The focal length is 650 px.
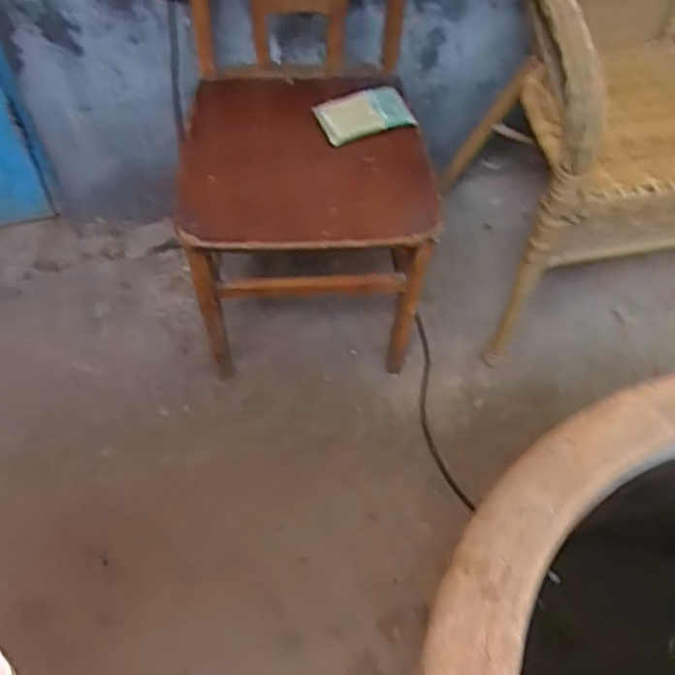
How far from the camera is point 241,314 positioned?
1.235 m

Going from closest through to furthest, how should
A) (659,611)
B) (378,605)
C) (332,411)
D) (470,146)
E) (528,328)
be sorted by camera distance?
(659,611) → (378,605) → (332,411) → (528,328) → (470,146)

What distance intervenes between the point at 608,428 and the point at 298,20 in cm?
82.7

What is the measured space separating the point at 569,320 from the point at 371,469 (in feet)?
1.779

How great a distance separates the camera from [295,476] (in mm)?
1098

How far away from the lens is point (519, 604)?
1.482 feet

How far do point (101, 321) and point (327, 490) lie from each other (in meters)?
0.551

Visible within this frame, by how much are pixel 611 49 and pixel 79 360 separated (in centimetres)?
112.1

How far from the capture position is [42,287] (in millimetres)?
1319

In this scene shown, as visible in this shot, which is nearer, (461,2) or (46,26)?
(46,26)

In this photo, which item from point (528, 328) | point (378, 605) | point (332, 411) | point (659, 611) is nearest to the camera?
point (659, 611)

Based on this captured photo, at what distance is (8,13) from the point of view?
102.7 cm

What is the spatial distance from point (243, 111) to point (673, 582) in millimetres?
860

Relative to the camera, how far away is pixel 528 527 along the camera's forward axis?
480 millimetres

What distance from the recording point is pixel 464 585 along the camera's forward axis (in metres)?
0.456

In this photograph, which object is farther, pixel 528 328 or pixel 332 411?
pixel 528 328

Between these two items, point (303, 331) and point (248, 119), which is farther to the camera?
point (303, 331)

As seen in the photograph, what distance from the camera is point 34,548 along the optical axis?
3.259ft

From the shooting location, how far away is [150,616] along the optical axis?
0.970 meters

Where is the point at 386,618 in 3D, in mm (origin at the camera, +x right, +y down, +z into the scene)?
(74, 425, 983)

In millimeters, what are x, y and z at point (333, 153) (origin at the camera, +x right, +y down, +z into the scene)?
(-7, -290, 1025)

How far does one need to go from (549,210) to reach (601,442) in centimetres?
51.7

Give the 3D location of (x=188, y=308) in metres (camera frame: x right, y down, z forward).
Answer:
(-0.294, -0.056, 1.281)
